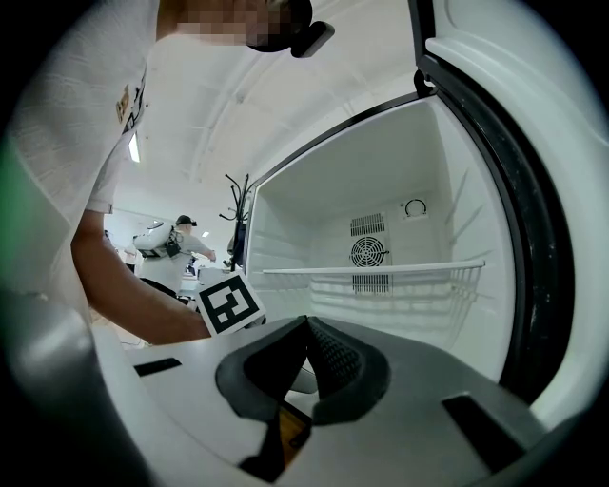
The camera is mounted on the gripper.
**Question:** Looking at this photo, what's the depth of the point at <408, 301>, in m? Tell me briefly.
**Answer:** The depth of the point at <408, 301> is 0.259 metres.

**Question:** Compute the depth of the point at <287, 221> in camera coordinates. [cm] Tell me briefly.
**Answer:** The z-distance from the camera to the point at <287, 221> is 39.6 centimetres.

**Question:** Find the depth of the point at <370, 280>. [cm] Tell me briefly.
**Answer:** The camera sees the point at <370, 280> at a depth of 32.8 centimetres.

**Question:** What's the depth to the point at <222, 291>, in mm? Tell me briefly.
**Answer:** The point at <222, 291> has a depth from the camera of 148 millimetres.

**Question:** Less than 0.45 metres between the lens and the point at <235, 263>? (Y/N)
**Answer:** N

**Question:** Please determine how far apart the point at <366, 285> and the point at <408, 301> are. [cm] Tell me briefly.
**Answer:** The distance from the point at <366, 285> to the point at <408, 301> is 10.3 centimetres.

